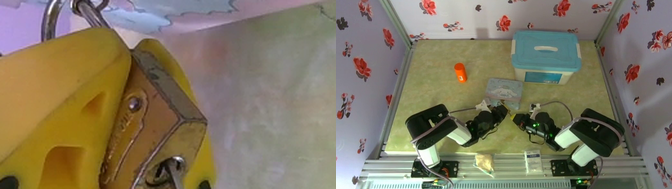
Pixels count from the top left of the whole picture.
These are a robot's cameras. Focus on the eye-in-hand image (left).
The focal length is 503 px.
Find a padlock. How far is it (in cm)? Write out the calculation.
Position in the image: (156, 150)
Endpoints: (113, 127), (198, 149)
Size in pixels = √((198 - 113)² + (149 - 127)²) = 88 px
Real size ≈ 1.9 cm
Distance = focal length · real size / size in pixels = 503 · 1.9 / 88 = 10.9 cm
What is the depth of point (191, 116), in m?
0.101
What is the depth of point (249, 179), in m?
0.200
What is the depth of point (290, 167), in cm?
17.2
